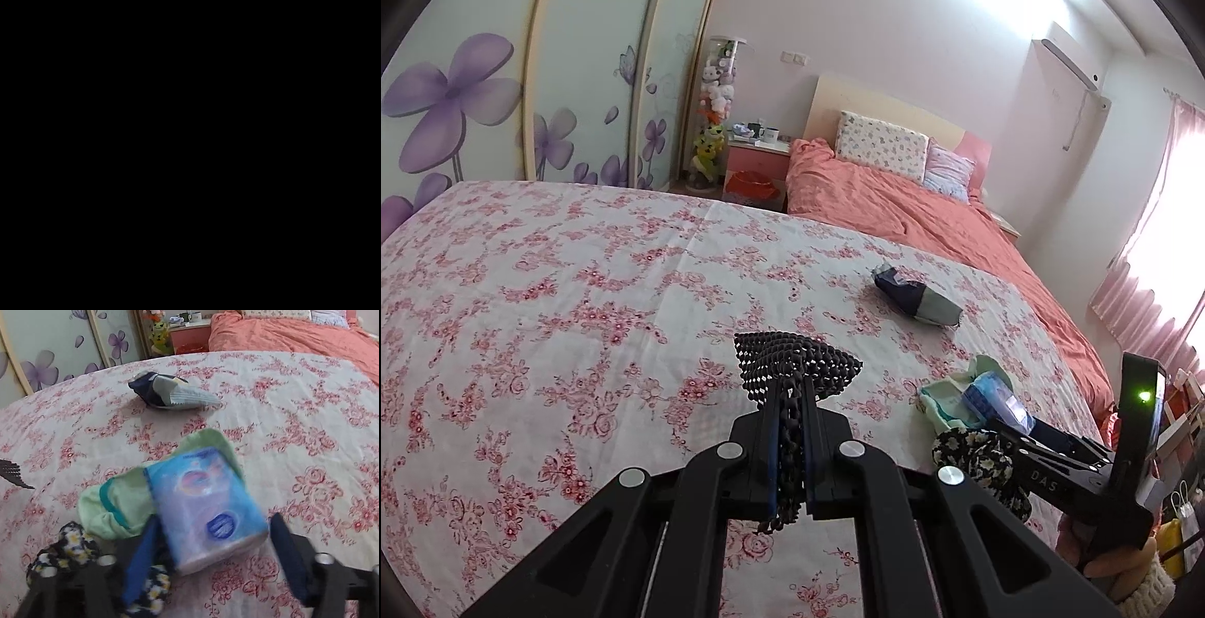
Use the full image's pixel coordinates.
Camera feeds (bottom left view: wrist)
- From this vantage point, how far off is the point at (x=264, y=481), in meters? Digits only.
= 0.148
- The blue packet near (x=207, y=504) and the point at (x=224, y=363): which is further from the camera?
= point at (x=224, y=363)
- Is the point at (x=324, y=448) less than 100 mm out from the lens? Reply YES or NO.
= NO.
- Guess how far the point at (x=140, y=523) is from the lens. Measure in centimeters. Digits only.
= 13.4
